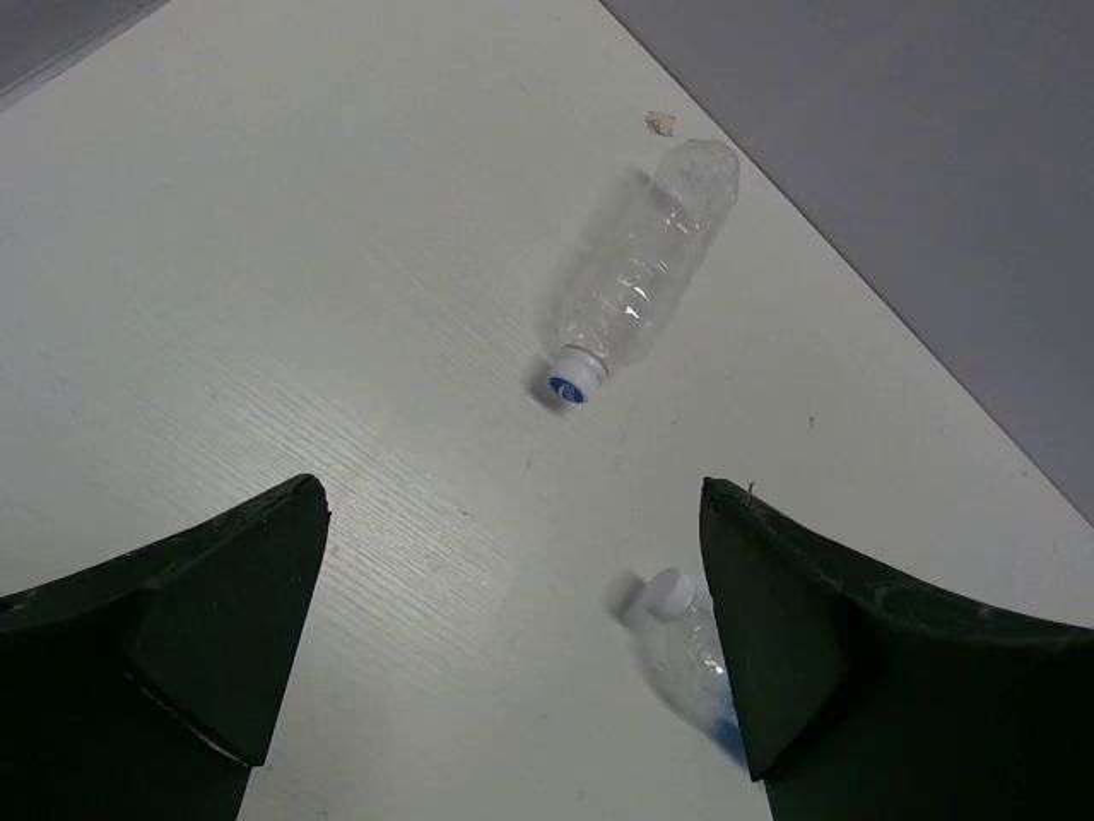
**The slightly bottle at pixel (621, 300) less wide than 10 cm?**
yes

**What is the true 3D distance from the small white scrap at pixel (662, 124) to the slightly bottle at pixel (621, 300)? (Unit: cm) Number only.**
17.3

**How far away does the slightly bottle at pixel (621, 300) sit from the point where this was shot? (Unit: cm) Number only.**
46.3

